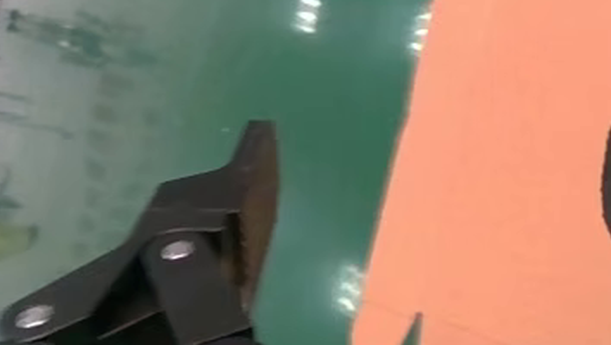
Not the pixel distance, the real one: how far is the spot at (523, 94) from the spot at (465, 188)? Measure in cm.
approximately 6.5 cm
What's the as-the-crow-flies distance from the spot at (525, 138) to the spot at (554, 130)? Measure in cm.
approximately 2.0 cm
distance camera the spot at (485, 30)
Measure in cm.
approximately 43.9 cm
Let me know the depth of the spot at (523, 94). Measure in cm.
approximately 40.4 cm
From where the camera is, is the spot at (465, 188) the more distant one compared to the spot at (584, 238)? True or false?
true
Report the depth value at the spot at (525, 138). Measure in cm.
approximately 39.7 cm
